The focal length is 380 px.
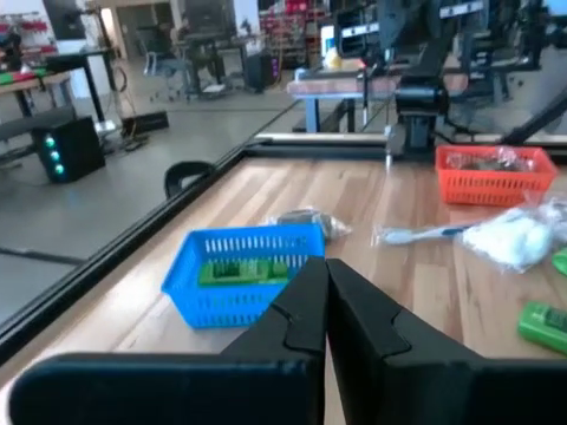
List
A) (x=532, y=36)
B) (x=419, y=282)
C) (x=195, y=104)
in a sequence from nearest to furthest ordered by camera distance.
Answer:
(x=419, y=282)
(x=532, y=36)
(x=195, y=104)

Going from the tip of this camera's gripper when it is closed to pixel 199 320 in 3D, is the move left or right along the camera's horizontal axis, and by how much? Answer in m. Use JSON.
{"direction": "left", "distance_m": 0.095}

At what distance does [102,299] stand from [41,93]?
3.969m

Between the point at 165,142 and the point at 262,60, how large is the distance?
1819 millimetres

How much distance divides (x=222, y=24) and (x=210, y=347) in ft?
17.048

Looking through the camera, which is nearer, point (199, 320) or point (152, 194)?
point (199, 320)

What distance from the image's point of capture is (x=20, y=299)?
74.60 inches

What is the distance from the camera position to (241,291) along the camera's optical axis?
0.350 metres

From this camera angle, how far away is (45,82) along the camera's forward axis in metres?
3.302

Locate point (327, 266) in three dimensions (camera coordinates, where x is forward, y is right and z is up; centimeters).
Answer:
(9.7, 1.1, -1.4)

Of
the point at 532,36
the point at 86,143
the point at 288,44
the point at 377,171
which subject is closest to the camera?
the point at 377,171

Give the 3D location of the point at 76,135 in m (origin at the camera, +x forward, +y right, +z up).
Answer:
(3.366, -1.816, 0.678)

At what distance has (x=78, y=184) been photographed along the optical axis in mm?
3313

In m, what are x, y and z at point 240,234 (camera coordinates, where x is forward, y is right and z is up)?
(0.442, -0.049, -0.025)

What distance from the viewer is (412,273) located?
0.434 meters

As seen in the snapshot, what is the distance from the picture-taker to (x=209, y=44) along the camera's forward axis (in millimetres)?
4935

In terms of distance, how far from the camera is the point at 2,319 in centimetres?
175.8

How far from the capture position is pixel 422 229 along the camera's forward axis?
0.504 metres

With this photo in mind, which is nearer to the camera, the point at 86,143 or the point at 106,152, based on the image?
the point at 86,143

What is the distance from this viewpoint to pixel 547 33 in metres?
1.552

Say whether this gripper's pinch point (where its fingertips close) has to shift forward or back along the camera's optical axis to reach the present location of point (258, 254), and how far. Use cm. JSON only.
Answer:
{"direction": "forward", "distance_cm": 33.9}

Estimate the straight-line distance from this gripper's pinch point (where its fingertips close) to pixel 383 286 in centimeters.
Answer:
33.0

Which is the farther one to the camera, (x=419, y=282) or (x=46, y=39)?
(x=46, y=39)

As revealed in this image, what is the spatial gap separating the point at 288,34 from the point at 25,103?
3059mm

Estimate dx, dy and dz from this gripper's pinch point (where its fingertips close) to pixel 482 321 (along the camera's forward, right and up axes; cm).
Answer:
(24.7, 17.7, -8.3)

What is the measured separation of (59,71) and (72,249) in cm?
199.5

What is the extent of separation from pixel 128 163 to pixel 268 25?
8.394ft
